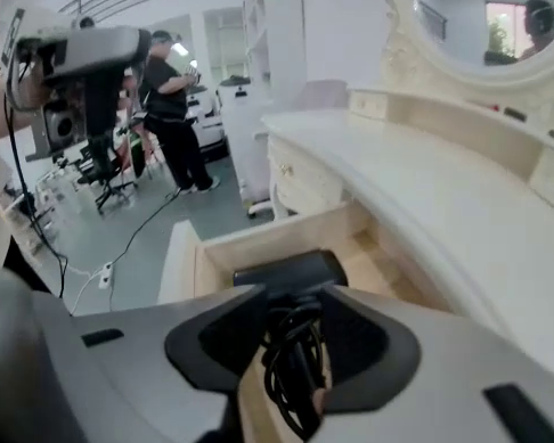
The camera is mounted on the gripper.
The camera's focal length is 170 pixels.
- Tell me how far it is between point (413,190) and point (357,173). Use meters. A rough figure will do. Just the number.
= 0.08
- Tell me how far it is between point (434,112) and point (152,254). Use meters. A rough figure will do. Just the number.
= 1.73
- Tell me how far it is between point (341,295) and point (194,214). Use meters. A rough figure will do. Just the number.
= 1.63
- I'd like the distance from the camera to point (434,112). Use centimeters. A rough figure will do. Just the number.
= 30
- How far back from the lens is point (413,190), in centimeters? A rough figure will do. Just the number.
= 18
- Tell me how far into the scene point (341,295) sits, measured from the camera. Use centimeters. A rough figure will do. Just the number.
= 9
